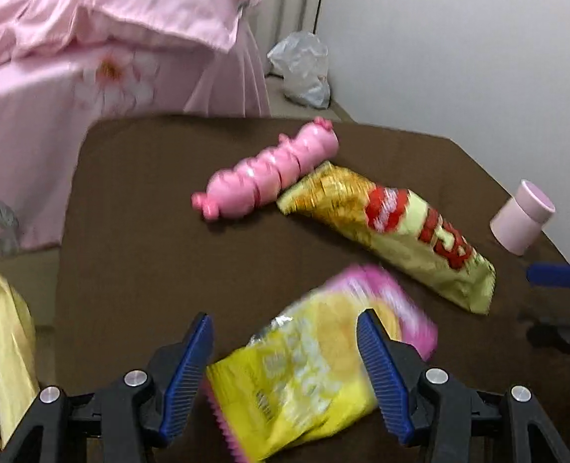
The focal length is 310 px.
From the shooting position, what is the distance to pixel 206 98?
1.028ft

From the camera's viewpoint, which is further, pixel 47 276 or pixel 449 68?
pixel 449 68

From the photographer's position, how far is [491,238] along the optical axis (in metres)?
0.266

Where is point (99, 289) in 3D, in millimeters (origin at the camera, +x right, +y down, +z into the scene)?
(-96, 29, 136)

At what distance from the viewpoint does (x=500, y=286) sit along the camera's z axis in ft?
0.704

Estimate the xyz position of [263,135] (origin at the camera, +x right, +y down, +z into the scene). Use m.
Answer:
(-0.021, -0.093, 0.285)

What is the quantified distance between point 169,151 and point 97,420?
215 millimetres

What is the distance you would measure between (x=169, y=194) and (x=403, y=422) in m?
0.188

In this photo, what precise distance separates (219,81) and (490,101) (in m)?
0.810

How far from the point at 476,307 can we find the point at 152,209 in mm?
228

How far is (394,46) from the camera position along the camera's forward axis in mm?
1076

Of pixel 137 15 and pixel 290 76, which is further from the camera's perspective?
pixel 290 76

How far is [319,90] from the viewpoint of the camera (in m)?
1.594

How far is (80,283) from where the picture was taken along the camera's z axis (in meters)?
0.135

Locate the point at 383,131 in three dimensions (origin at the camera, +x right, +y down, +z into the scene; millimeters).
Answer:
(131, -134, 381)

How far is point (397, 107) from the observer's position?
1149mm

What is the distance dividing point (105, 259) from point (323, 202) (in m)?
0.134

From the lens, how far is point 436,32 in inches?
32.73

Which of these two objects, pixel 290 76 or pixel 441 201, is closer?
pixel 441 201

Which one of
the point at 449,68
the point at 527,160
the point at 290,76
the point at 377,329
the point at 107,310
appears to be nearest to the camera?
the point at 377,329

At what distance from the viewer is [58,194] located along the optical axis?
32.7cm

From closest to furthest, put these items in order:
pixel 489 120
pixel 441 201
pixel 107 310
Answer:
pixel 107 310 → pixel 441 201 → pixel 489 120

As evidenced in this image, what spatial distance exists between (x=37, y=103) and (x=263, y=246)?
0.315 metres
